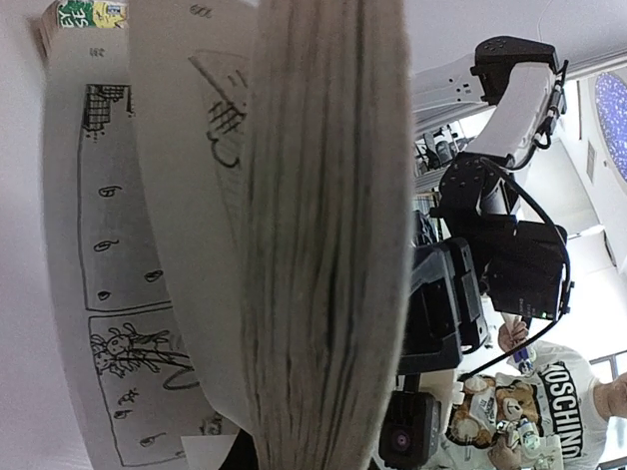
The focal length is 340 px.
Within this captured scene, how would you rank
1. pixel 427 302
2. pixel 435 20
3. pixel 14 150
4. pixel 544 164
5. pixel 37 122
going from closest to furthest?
pixel 427 302 → pixel 14 150 → pixel 37 122 → pixel 435 20 → pixel 544 164

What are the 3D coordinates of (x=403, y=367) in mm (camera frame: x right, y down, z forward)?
(50, 73, 174)

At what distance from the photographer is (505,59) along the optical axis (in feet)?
1.11

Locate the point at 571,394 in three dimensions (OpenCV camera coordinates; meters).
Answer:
(0.683, 0.421, 0.651)

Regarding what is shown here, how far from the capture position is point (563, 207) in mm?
3700

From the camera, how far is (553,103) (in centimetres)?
31.7

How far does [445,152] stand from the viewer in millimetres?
4404

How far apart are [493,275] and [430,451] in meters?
0.13

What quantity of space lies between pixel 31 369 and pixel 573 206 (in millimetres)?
5072

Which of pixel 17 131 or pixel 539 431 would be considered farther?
pixel 539 431

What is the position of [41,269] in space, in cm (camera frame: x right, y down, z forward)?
(-21.6, 2.9, 21.0)

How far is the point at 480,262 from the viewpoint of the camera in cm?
23.5

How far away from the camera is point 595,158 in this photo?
304.2cm

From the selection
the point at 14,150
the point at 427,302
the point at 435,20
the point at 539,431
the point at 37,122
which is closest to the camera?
the point at 427,302

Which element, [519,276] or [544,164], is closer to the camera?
[519,276]

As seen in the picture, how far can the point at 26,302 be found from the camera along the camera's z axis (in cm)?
19.2

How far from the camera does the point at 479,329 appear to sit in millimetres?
178

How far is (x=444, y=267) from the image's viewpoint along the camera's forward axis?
175 mm

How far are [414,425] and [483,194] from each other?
0.18 metres

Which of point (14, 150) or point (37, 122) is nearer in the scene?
point (14, 150)

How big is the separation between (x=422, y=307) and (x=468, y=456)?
900mm

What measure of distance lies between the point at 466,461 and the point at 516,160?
0.88 metres

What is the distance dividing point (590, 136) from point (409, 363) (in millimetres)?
4458
